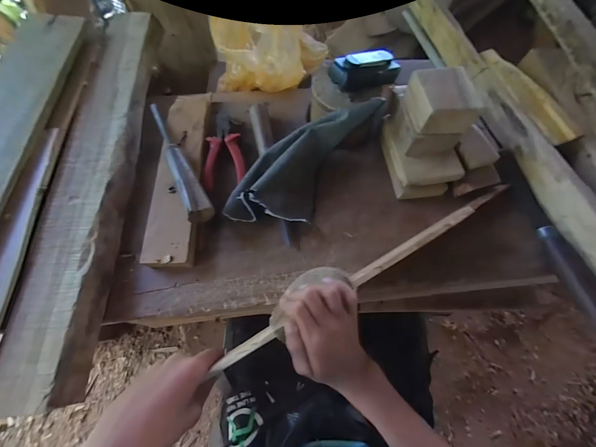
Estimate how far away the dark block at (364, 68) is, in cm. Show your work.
Opposite edges: (330, 78), (397, 62)
True size across the line of sight ≈ 9.4 cm
Apparent size = √((397 − 330)² + (78 − 62)²) = 69 px
Focal length ≈ 270 px
Distance = focal length × true size ÷ apparent size = 270 × 9.4 ÷ 69 = 36.8 cm
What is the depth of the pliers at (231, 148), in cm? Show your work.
Opposite edges: (217, 113), (212, 188)
True size across the line of sight ≈ 11.6 cm
Apparent size = √((217 − 212)² + (188 − 113)²) = 75 px
Distance = focal length × true size ÷ apparent size = 270 × 11.6 ÷ 75 = 41.8 cm
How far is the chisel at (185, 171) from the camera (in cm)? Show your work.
Opposite edges: (153, 103), (202, 223)
True size across the line of sight ≈ 18.0 cm
Apparent size = √((202 − 153)² + (223 − 103)²) = 130 px
Distance = focal length × true size ÷ apparent size = 270 × 18.0 ÷ 130 = 37.4 cm
